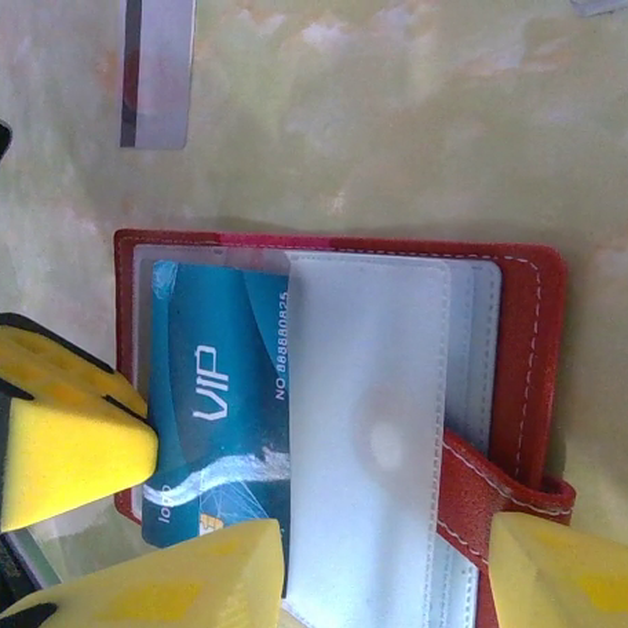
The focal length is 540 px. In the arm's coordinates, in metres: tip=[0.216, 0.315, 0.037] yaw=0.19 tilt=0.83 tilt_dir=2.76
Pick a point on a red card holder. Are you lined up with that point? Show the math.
Red card holder: pixel (481, 485)
Where the gripper would land if lowered vertically: (429, 521)
Offset right in the image: about 0.012 m
Offset up in the image: about 0.010 m
Image right, in the arm's axes = (cos(yaw), sin(yaw)) = (cos(0.19), sin(0.19)) = (0.982, 0.189)
Image up, in the arm's axes = (-sin(yaw), cos(yaw)) = (-0.189, 0.982)
Move = offset right * image right + offset up * image up = 0.012 * (0.982, 0.189) + 0.010 * (-0.189, 0.982) = (0.010, 0.012) m
Goal = tip + move = (0.216, 0.315) + (0.010, 0.012) = (0.226, 0.327) m
Distance to move = sqrt(0.010^2 + 0.012^2) = 0.016 m
Lined up (within 0.02 m)? 0.016 < 0.02, so yes
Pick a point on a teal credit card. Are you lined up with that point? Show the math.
Teal credit card: pixel (218, 317)
Where the gripper would land if lowered vertically: (429, 521)
Offset right in the image: about -0.063 m
Offset up in the image: about 0.041 m
Image right, in the arm's axes = (cos(yaw), sin(yaw)) = (cos(0.19), sin(0.19)) = (0.982, 0.189)
Image up, in the arm's axes = (-sin(yaw), cos(yaw)) = (-0.189, 0.982)
Move = offset right * image right + offset up * image up = -0.063 * (0.982, 0.189) + 0.041 * (-0.189, 0.982) = (-0.070, 0.028) m
Goal = tip + move = (0.216, 0.315) + (-0.070, 0.028) = (0.146, 0.343) m
Distance to move = sqrt((-0.070)^2 + 0.028^2) = 0.075 m
Lined up (within 0.02 m)? 0.075 >= 0.02, so no
